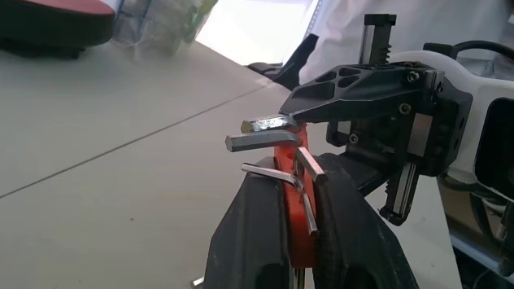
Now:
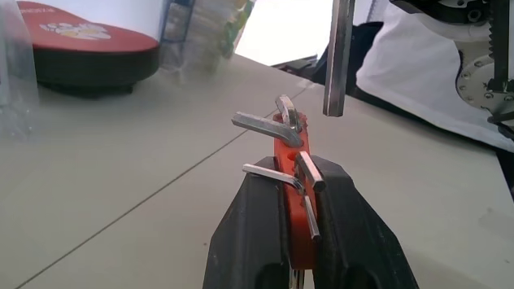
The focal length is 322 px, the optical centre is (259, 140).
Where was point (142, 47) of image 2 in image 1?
[97, 11]
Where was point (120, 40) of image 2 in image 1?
[72, 0]
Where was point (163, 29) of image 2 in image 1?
[123, 1]
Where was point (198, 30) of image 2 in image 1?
[160, 8]
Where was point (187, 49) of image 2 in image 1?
[146, 25]
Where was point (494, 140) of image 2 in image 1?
hidden
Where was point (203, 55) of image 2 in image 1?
[163, 35]
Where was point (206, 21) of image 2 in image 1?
[171, 0]
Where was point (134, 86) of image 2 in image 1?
[81, 53]
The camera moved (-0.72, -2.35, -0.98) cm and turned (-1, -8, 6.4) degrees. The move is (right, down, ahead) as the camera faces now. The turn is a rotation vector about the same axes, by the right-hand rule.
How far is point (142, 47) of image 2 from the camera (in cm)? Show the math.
In image 1: (97, 11)
Lens distortion: small
Without the rotation = (97, 11) rotated by (1, 8, -6.4) degrees = (136, 28)
Shift in y = 28 − 47 = -19 px
Pixels from centre = 28 − 140 = -112 px
Depth = (focal length × move down − pixels from centre × move ahead) / shift = (322 × (-2.35) − (-112) × (-0.98)) / (-19) = (-756.7 − 109.76) / (-19) = -866.46 / (-19) = 45.6 cm
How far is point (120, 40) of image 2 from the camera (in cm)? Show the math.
In image 1: (72, 0)
Lens distortion: small
Without the rotation = (72, 0) rotated by (1, 8, -6.4) degrees = (113, 21)
Shift in y = 21 − 40 = -19 px
Pixels from centre = 21 − 140 = -119 px
Depth = (focal length × move down − pixels from centre × move ahead) / shift = (322 × (-2.35) − (-119) × (-0.98)) / (-19) = (-756.7 − 116.62) / (-19) = -873.32 / (-19) = 46.0 cm
